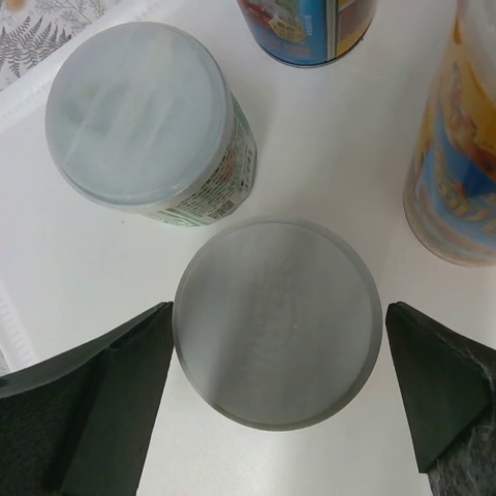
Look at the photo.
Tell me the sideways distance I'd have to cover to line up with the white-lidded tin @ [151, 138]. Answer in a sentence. The side offset from the fingertips to the white-lidded tin @ [151, 138] works out to 4 centimetres left.
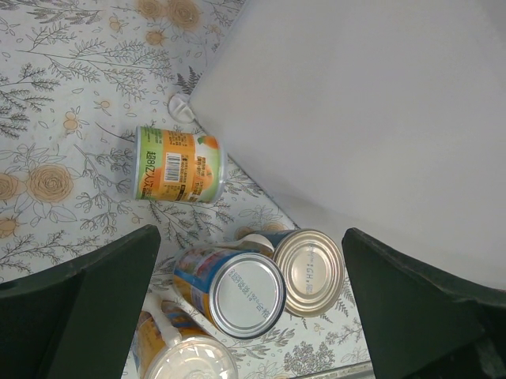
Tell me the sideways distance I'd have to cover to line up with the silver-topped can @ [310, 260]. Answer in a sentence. The side offset from the fingertips to the silver-topped can @ [310, 260] works out to 6 centimetres right.
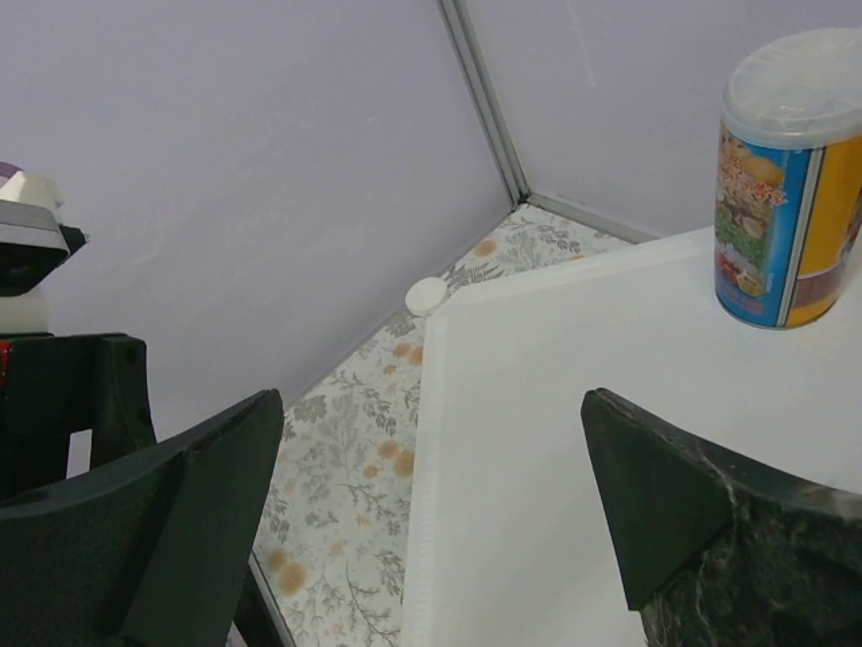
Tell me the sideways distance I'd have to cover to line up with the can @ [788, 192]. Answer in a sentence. The side offset from the fingertips to the can @ [788, 192] works out to 15 centimetres right.
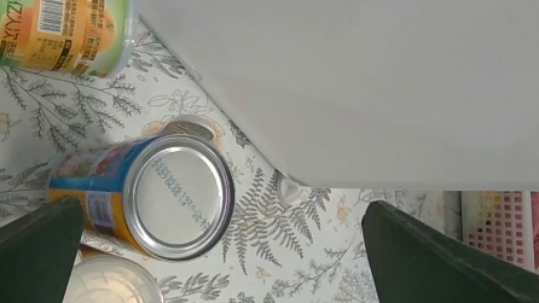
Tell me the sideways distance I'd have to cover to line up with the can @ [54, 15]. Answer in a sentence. The side offset from the fingertips to the can @ [54, 15] works out to 10 centimetres left.
